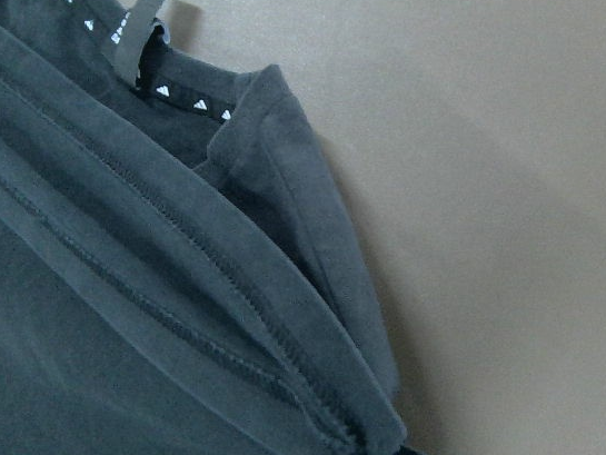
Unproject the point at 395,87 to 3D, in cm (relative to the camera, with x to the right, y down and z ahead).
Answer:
(4.1, -6.2, 22.6)

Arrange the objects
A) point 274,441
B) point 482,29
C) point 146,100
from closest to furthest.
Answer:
point 274,441
point 482,29
point 146,100

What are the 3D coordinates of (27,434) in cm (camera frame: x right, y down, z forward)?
(-12.8, 9.6, 24.4)

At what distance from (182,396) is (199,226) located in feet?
0.23

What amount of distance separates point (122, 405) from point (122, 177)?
99 mm

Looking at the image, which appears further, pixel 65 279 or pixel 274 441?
pixel 65 279

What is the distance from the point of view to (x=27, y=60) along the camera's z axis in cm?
25.3

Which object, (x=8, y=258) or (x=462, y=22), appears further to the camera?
(x=8, y=258)

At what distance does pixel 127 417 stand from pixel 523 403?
0.546ft

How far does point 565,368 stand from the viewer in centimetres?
20.3

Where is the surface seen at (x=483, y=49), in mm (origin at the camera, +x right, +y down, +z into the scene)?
(78, -77, 219)

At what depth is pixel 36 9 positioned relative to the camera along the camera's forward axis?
10.71 inches

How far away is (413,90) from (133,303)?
0.496 ft

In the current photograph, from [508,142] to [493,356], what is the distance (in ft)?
0.29

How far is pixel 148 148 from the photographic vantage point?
224 millimetres

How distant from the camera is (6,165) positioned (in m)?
0.24

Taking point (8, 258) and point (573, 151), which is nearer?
point (573, 151)

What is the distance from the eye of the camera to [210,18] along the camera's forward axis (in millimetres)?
247

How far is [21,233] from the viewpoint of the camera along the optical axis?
0.25 m

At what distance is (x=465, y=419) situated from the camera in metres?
0.21

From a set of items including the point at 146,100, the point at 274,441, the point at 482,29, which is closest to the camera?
the point at 274,441

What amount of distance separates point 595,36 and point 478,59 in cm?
4.8

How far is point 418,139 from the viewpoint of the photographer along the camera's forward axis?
22.2cm
